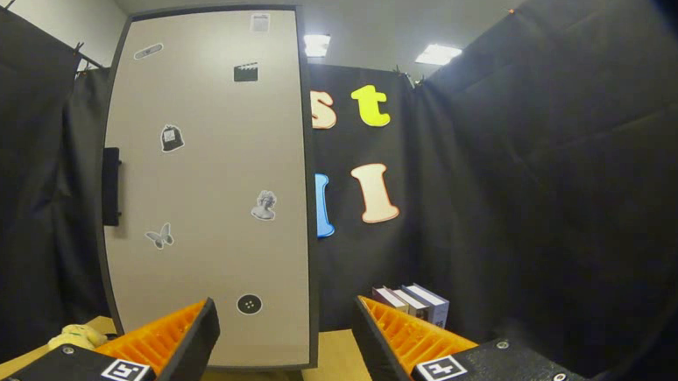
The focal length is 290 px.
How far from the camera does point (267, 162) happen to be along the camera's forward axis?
426 mm

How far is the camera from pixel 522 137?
682 millimetres

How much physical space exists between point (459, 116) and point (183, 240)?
98.1cm

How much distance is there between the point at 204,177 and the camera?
40.1 centimetres

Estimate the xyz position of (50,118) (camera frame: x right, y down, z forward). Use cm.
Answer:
(-136.6, -38.5, 76.3)

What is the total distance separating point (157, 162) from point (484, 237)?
3.014 ft

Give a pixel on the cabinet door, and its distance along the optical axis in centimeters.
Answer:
(208, 187), 40.2 centimeters

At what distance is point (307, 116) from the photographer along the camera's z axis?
0.442 m

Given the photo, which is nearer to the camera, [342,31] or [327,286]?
[327,286]

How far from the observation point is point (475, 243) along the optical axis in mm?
860

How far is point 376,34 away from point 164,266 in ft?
11.350

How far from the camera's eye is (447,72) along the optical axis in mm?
987

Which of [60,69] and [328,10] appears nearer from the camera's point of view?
[60,69]

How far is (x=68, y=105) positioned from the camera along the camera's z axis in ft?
2.751

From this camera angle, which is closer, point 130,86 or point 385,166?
point 130,86

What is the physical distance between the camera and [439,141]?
1.081 metres

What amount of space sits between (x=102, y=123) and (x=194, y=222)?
271mm

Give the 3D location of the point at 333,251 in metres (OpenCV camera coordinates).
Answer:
(-0.019, 0.315, 1.249)
